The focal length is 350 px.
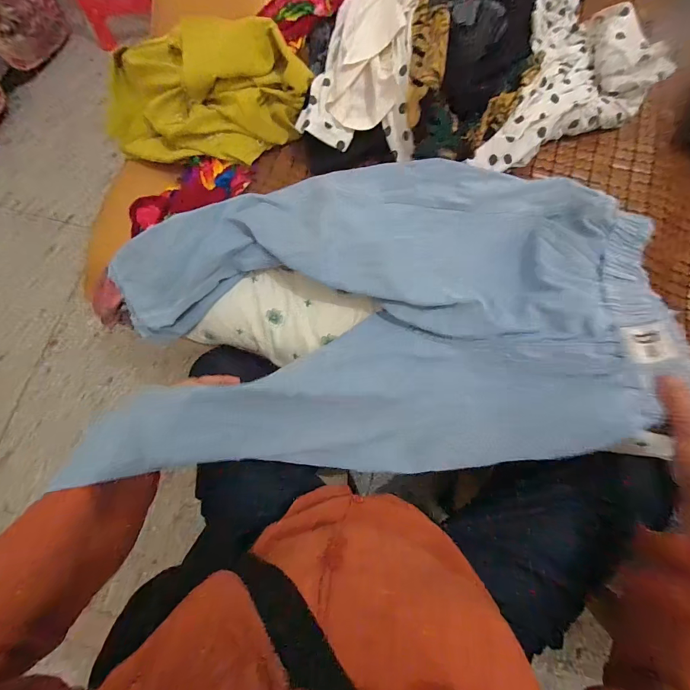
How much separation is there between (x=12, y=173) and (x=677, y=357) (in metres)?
1.728

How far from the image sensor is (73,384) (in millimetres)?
903

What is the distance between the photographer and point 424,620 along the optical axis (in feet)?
0.787

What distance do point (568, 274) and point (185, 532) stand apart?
603mm

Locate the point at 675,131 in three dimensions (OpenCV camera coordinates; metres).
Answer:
(0.506, -0.327, 0.532)

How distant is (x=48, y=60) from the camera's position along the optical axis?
1180 millimetres

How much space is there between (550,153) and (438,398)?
41.3 cm

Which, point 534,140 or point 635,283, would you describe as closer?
point 635,283

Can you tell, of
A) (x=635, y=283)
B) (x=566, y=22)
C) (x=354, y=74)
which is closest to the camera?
(x=635, y=283)

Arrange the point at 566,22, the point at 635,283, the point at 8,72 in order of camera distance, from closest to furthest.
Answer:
the point at 635,283 → the point at 566,22 → the point at 8,72

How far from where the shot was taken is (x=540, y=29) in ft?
1.708

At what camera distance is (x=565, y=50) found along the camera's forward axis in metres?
0.514

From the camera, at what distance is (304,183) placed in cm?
51.8

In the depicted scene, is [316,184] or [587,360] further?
[316,184]

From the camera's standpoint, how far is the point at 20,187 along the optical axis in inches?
44.48

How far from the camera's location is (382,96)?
1.626 ft

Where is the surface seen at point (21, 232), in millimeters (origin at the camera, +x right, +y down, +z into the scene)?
(-1034, -363, 1120)

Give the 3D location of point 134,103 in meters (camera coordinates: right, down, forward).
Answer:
(-0.366, -0.421, 0.603)

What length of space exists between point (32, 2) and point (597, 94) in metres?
1.642

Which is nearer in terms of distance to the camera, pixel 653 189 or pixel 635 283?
pixel 635 283

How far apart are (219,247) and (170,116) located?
263 mm

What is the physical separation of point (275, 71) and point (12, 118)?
122.6 centimetres

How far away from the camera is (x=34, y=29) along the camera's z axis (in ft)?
3.673
